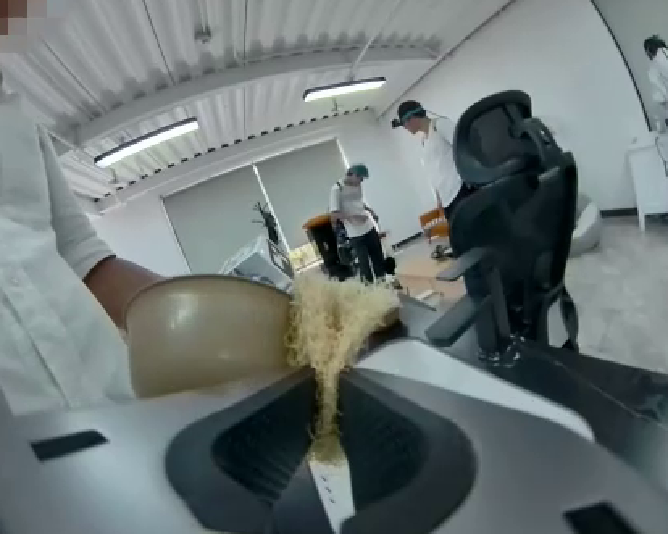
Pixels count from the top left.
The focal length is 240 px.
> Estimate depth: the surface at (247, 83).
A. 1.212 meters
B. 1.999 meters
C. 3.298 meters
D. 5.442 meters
B
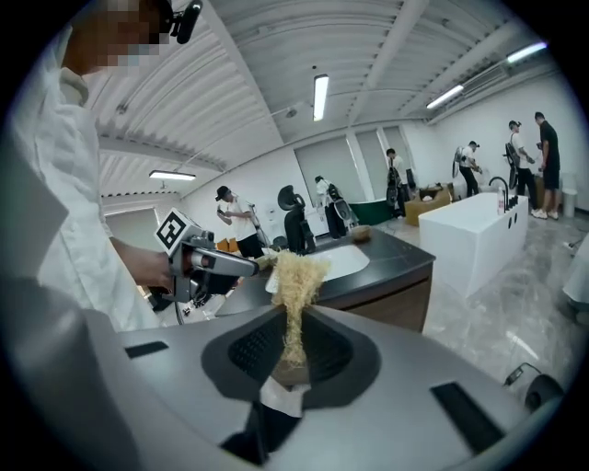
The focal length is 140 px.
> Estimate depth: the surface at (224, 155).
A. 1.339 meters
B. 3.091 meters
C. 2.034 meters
B
